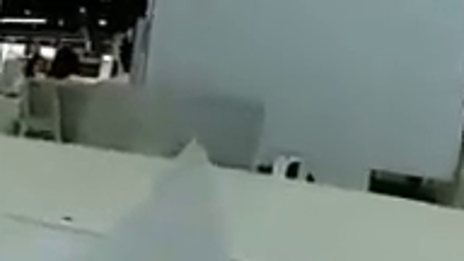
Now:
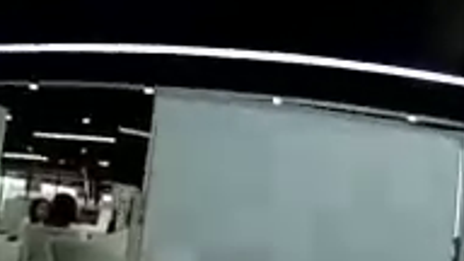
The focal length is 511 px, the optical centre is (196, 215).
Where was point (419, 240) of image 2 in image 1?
[430, 84]
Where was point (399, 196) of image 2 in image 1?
[412, 34]
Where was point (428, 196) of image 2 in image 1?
[441, 37]
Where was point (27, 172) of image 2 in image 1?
[26, 37]
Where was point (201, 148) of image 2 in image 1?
out of view
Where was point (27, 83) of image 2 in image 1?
out of view
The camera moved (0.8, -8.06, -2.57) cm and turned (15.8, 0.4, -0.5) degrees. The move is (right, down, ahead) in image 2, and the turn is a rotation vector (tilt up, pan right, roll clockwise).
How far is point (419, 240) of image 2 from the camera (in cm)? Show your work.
Same point in image 1: (430, 84)
Lens distortion: too large to triangulate
Depth by eye: about 134.0 cm
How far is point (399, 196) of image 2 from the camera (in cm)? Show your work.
Same point in image 1: (412, 34)
Lens distortion: too large to triangulate
Depth by eye: about 135.0 cm
